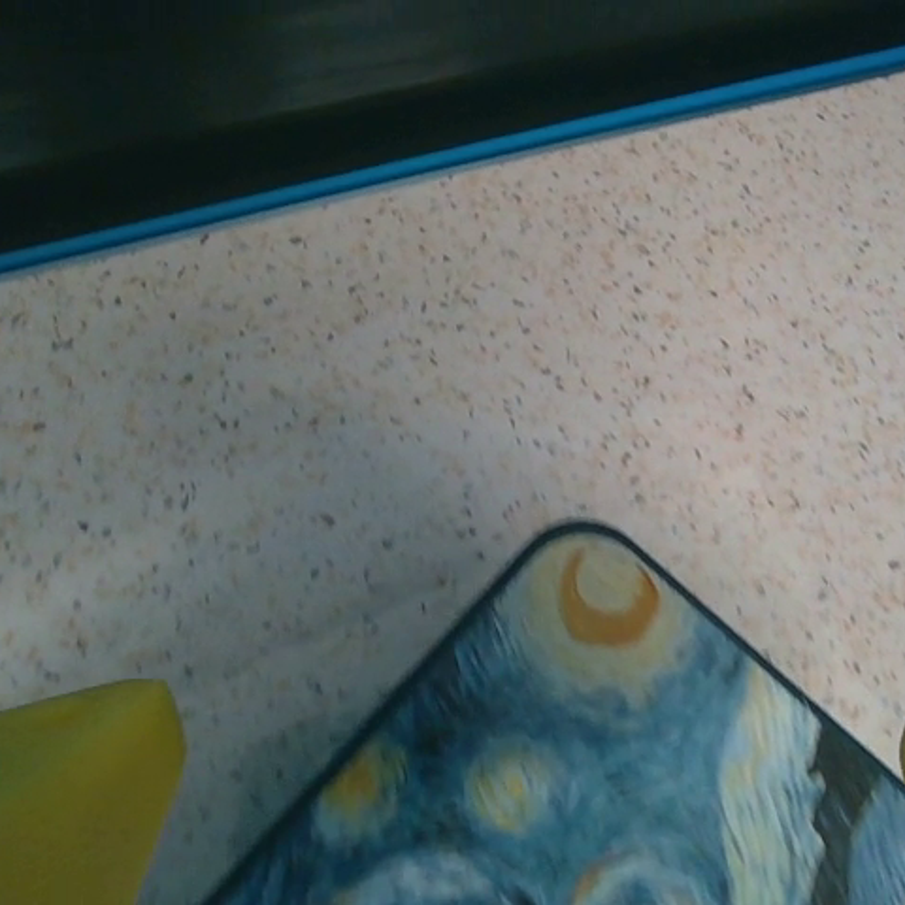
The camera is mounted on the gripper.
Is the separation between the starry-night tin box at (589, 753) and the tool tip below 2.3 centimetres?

no

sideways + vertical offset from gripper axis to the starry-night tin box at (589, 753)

right 0.9 centimetres / down 3.4 centimetres

